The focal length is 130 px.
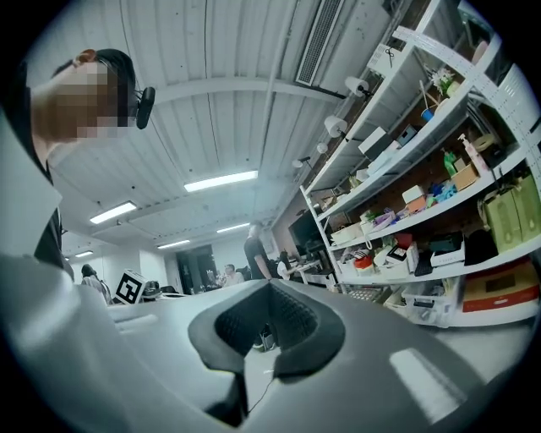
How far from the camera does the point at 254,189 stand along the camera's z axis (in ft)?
9.482

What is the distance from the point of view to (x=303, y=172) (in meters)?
2.580

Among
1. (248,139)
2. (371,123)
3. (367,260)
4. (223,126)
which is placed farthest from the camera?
(248,139)

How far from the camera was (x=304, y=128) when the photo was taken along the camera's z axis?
74.70 inches

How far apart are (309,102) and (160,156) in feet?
7.700

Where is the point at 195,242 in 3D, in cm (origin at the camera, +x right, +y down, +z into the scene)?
(-290.5, 100.1, 449.1)

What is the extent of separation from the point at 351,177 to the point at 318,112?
1.386 m

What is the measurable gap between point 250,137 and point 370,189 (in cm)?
179.5

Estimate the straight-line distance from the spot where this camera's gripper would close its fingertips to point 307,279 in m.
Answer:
4.124

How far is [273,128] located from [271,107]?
14.03 inches

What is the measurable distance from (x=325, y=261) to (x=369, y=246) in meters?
1.405

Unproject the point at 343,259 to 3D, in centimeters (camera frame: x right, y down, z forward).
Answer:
(83.7, 49.0, 130.8)

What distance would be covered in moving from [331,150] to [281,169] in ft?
4.001

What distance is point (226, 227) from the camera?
428.4 cm

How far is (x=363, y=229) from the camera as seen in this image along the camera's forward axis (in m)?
1.087

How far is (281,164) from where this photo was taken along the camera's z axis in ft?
8.688

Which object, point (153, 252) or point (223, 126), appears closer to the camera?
point (223, 126)

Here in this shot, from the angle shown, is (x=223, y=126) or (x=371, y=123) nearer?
(x=371, y=123)

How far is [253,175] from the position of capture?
2059 millimetres

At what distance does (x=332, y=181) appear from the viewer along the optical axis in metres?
1.715

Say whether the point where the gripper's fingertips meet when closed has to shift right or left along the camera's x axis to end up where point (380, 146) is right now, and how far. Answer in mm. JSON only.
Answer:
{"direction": "right", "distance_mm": 853}

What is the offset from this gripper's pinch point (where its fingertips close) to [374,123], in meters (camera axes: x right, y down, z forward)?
(0.929, -0.881, 0.679)

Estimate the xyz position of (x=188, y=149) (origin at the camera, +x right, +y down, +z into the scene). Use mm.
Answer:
(-1218, -994, 1565)

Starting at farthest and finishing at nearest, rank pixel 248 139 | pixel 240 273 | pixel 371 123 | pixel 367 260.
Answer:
1. pixel 240 273
2. pixel 248 139
3. pixel 367 260
4. pixel 371 123

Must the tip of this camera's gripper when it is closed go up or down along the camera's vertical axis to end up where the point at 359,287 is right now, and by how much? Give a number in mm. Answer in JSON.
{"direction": "down", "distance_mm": 557}

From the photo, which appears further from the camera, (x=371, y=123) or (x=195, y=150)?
(x=195, y=150)

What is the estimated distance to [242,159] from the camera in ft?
7.086
